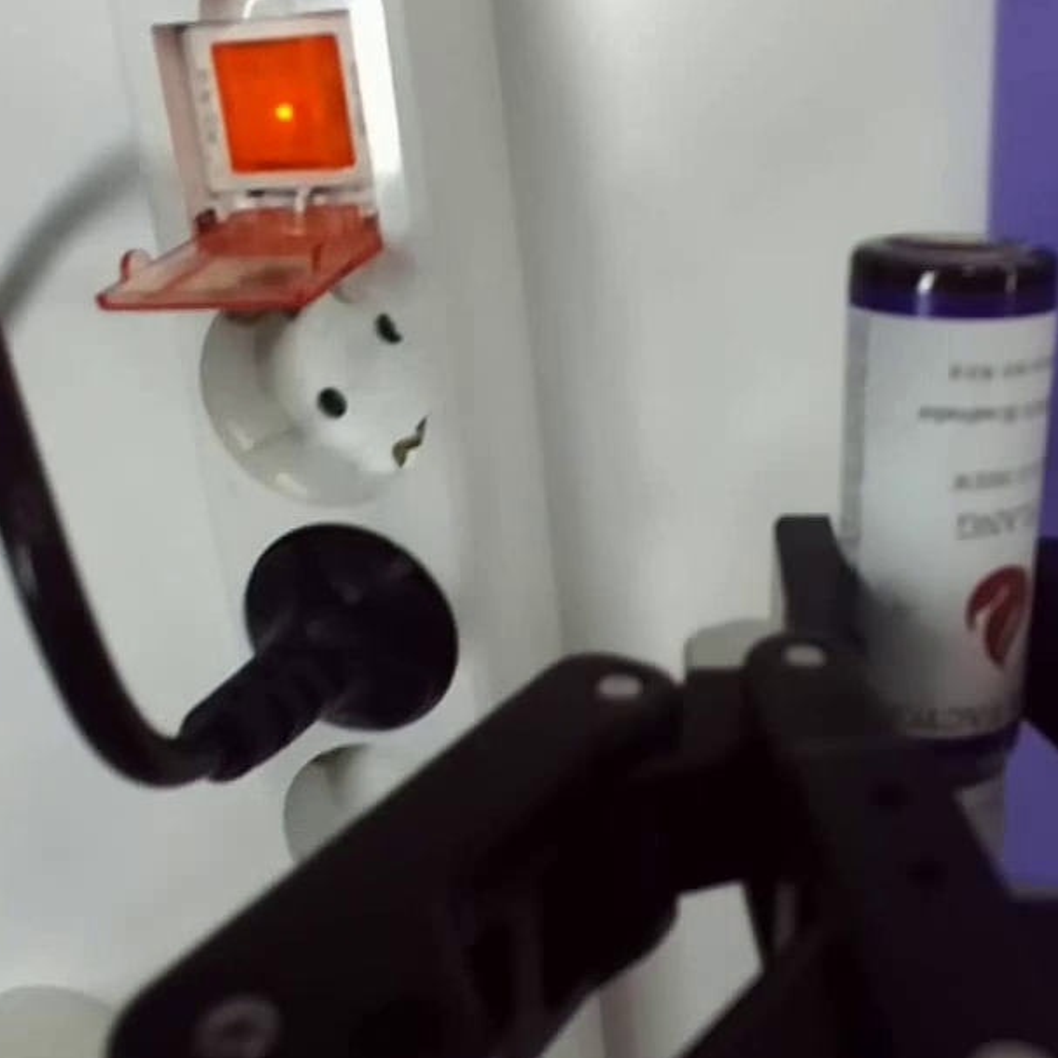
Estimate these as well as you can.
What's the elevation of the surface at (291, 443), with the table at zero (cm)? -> 2.7
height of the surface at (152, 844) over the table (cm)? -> 0.0
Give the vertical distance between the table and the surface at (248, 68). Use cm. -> 3.6
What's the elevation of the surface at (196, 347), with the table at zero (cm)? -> 4.0
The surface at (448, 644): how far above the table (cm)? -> 4.1
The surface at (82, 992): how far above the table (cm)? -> 0.0
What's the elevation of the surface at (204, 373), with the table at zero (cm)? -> 4.0
